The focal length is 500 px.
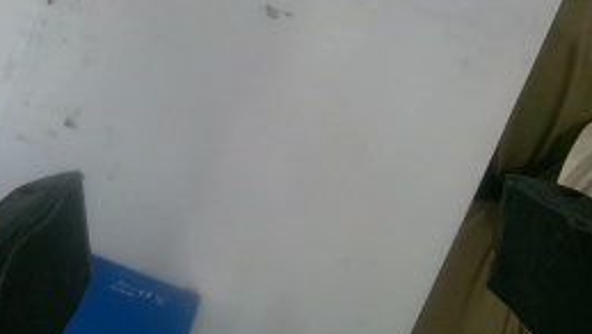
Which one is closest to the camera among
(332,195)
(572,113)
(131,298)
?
(131,298)

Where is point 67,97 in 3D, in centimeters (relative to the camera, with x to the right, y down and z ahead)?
(-14.4, -4.4, 29.9)

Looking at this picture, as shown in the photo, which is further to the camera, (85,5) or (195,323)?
(195,323)

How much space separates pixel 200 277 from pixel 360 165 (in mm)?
127

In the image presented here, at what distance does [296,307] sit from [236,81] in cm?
15.3

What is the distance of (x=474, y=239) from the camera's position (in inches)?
18.55

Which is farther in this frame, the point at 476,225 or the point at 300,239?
the point at 476,225

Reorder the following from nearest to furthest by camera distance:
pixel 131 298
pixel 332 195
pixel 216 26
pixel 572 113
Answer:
1. pixel 131 298
2. pixel 216 26
3. pixel 332 195
4. pixel 572 113

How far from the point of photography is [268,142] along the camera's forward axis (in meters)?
0.315

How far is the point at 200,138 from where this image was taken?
311 mm

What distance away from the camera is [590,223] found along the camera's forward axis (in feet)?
0.264

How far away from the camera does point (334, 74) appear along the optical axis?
0.313 m

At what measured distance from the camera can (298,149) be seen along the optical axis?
0.318m

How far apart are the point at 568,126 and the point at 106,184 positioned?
1.284 ft

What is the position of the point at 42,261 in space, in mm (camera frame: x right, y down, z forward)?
(-41, 15, 76)

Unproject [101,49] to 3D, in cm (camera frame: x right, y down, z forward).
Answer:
(-12.1, -7.3, 29.7)

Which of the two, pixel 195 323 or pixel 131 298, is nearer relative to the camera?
pixel 131 298

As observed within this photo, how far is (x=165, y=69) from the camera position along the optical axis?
30.3cm

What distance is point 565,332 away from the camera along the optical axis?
8.4 centimetres

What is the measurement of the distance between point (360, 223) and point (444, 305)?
0.625ft

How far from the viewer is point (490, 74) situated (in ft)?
1.058

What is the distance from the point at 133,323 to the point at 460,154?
22.2 cm

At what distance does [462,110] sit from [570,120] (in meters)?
0.188
